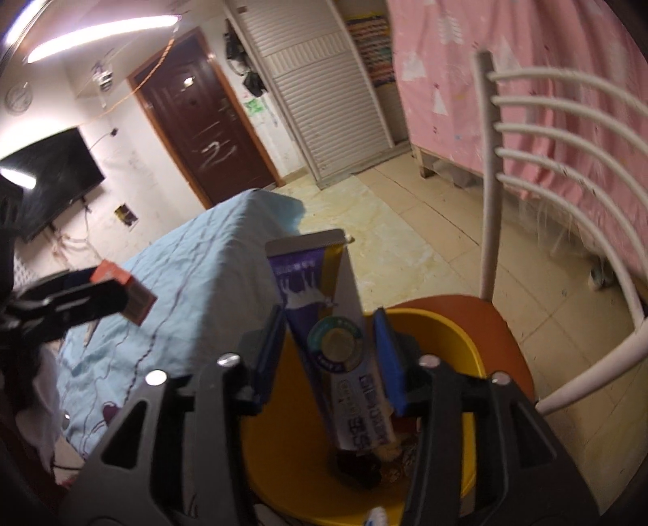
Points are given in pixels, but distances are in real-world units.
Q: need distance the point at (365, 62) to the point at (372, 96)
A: I get 1.0 feet.
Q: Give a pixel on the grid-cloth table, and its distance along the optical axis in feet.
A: The camera can't see the grid-cloth table from here.
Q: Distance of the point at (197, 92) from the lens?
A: Somewhere near 6.0 feet.
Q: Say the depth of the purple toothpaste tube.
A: I'd say 0.3 feet.
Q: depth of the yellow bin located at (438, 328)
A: I'd say 0.7 feet.
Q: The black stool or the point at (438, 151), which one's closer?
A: I can't spot any black stool.
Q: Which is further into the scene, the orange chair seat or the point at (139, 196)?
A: The point at (139, 196) sits farther back.
